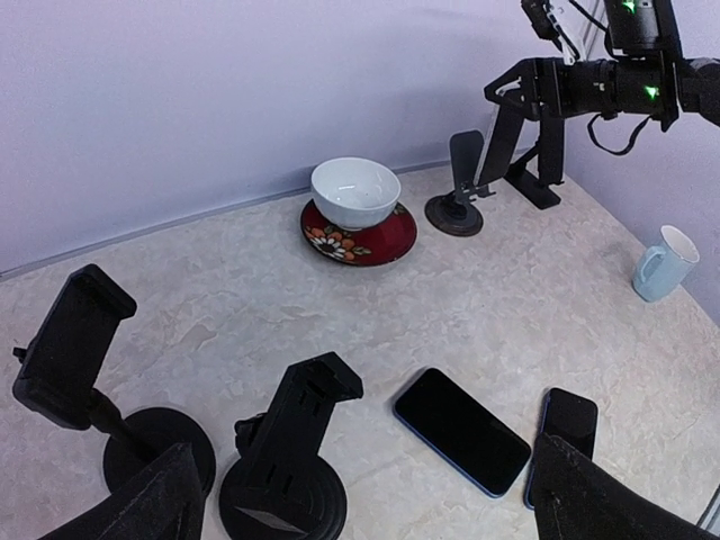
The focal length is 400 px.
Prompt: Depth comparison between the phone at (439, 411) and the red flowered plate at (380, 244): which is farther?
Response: The red flowered plate

